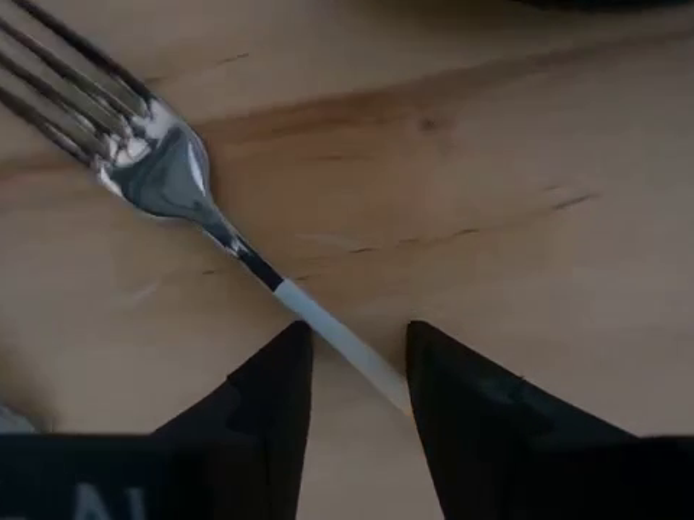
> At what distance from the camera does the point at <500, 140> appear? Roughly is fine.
I'd say 10 cm.
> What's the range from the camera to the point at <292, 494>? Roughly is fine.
The depth is 8 cm.
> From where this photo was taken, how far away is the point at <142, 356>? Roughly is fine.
The depth is 10 cm.
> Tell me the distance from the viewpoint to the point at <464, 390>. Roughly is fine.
Approximately 7 cm.
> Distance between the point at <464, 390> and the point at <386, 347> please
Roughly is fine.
Approximately 4 cm.
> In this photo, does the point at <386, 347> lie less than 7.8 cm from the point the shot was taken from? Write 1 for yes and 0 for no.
0
